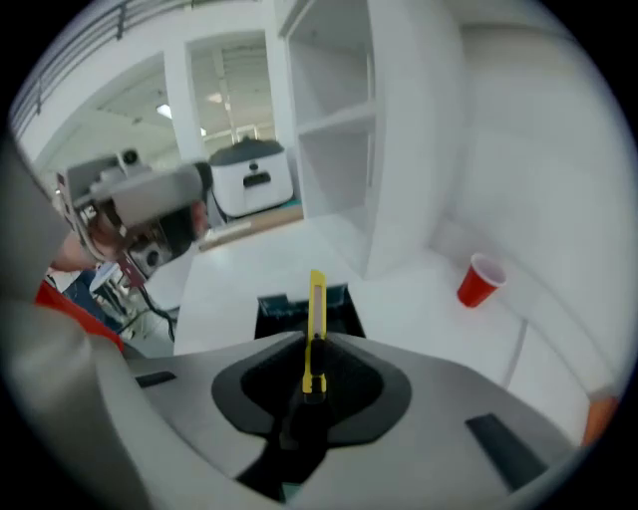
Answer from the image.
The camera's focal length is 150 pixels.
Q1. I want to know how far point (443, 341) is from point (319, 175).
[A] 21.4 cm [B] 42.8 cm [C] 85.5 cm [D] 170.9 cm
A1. [B]

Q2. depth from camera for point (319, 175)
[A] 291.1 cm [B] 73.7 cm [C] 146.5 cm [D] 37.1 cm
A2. [D]

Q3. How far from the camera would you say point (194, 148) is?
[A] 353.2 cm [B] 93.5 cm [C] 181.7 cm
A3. [B]

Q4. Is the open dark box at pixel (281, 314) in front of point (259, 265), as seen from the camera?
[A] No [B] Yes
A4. [B]

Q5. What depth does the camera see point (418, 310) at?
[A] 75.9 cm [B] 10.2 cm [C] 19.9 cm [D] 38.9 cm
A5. [C]

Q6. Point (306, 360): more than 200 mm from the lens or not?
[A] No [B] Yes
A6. [A]

